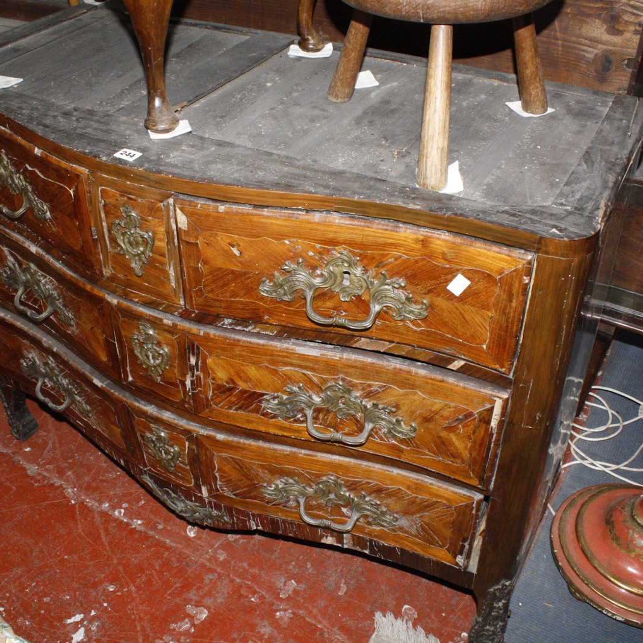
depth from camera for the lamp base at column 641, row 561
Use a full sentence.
From where the picture was taken, the lamp base at column 641, row 561 is about 1.93 m away.
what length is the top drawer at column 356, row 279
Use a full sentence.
The physical length of the top drawer at column 356, row 279 comes to roughly 0.45 m.
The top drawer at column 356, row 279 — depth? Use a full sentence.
The camera is separated from the top drawer at column 356, row 279 by 1.50 m.
